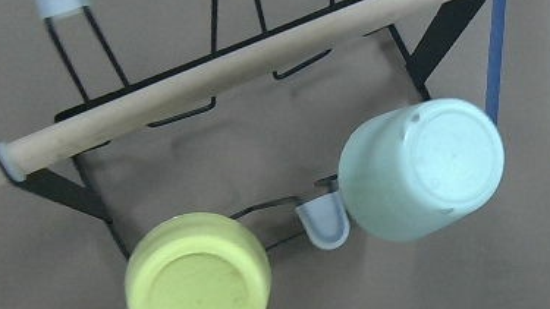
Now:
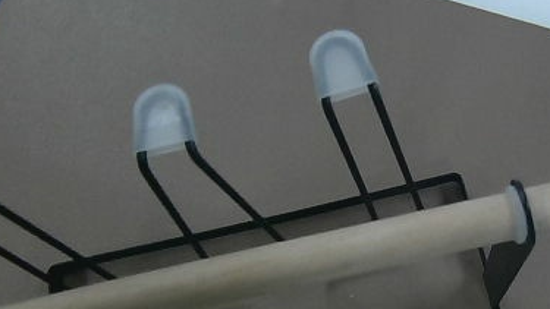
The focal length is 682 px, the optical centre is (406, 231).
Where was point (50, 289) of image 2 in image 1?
hidden
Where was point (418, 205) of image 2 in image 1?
hidden
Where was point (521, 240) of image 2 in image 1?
out of view
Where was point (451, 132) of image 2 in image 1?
out of view
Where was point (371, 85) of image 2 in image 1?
out of view
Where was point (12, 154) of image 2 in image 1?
out of view
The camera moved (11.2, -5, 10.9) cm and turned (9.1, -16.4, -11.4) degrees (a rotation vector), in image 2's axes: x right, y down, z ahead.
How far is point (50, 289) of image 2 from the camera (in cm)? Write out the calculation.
In image 1: hidden, so can't triangulate
Depth by eye ≈ 37.1 cm
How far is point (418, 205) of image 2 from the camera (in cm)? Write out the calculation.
In image 1: hidden, so can't triangulate
Depth by eye ≈ 37.3 cm
